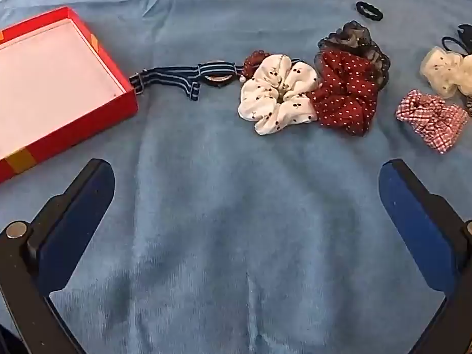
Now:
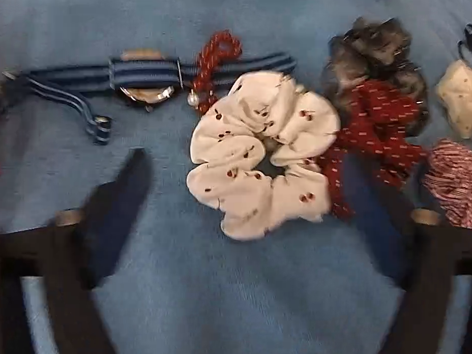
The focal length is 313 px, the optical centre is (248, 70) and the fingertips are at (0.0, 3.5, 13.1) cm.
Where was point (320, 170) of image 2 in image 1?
[307, 97]
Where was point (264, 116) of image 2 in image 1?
[276, 75]
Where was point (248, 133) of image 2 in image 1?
[269, 86]
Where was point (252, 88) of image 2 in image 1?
[267, 61]
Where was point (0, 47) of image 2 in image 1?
[135, 64]
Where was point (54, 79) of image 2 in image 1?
[168, 72]
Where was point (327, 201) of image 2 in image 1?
[311, 109]
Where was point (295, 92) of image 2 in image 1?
[291, 62]
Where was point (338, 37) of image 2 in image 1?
[323, 39]
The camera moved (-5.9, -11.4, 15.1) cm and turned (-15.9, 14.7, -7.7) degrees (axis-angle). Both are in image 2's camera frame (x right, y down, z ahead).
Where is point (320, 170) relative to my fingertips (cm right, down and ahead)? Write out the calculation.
Same point in image 1: (307, 97)
Lens distortion: small
With the camera's turn undone = (307, 97) rotated by (15.9, -14.7, 7.7) degrees = (228, 12)
Parallax in y = 12 - 170 = -158 px
Pixels from centre = 12 - 70 = -58 px
Depth = (focal length * move down - pixels from centre * move ahead) / parallax = (313 * (-11.4) - (-58) * 15.1) / (-158) = (-3568.2 - (-875.8)) / (-158) = -2692.4 / (-158) = 17.0 cm
Right of the camera: about 4.2 cm
Down from the camera: about 5.7 cm
Offset = (right, down, depth) - fingertips = (4.2, 5.7, 17.0) - (0.0, 3.5, 13.1) = (4.2, 2.2, 3.9) cm
Would the fingertips close on that exact spot? no
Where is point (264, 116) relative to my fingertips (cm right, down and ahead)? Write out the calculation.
Same point in image 1: (276, 75)
Lens distortion: small
With the camera's turn undone = (276, 75) rotated by (15.9, -14.7, 7.7) degrees = (200, -16)
Parallax in y = -16 - 116 = -132 px
Pixels from centre = -16 - 70 = -86 px
Depth = (focal length * move down - pixels from centre * move ahead) / parallax = (313 * (-11.4) - (-86) * 15.1) / (-132) = (-3568.2 - (-1298.6)) / (-132) = -2269.6 / (-132) = 17.2 cm
Right of the camera = (x - centre x) * depth / focal length = (264 - 248) * 17.2 / 313 = 0.9 cm
Down from the camera = (y - centre y) * depth / focal length = (116 - 70) * 17.2 / 313 = 2.5 cm
Offset = (right, down, depth) - fingertips = (0.9, 2.5, 17.2) - (0.0, 3.5, 13.1) = (0.9, -1.0, 4.1) cm
Would the fingertips close on that exact spot? no
